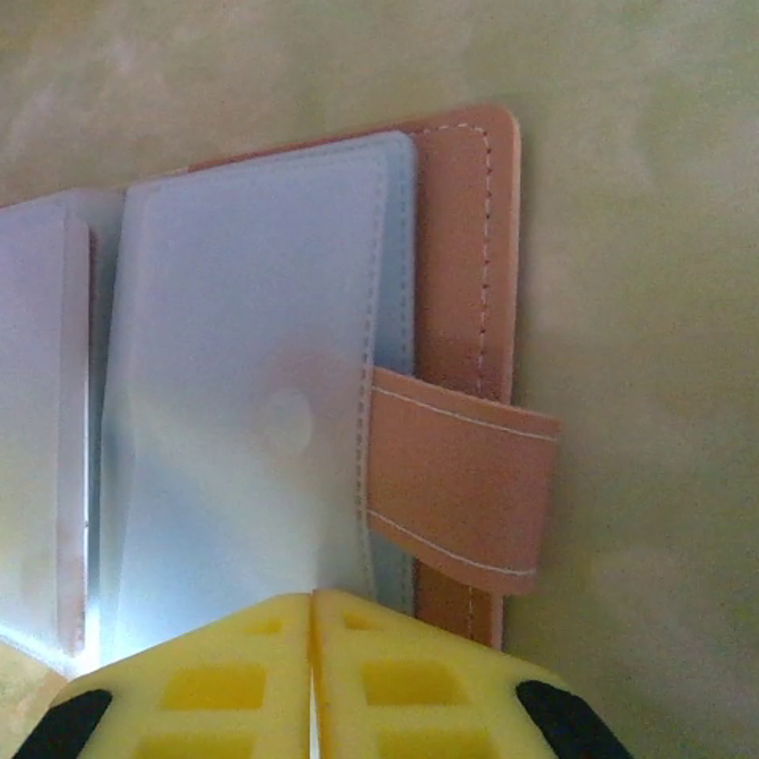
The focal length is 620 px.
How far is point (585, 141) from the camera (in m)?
0.078
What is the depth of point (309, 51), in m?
0.102
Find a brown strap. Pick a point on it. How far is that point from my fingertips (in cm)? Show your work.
Where the fingertips would meet: at (313, 621), depth ≈ 9.3 cm
Brown strap: at (460, 465), depth ≈ 7.4 cm
Ahead = object depth − fingertip depth = 7.4 − 9.3 = -1.9 cm
Right of the fingertips ≈ 1.7 cm
Down from the fingertips ≈ -2.6 cm
Distance = √(ahead² + right² + down²) = √((-1.9)² + 1.7² + (-2.6)²) = 3.6 cm
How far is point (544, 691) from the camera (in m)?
0.062
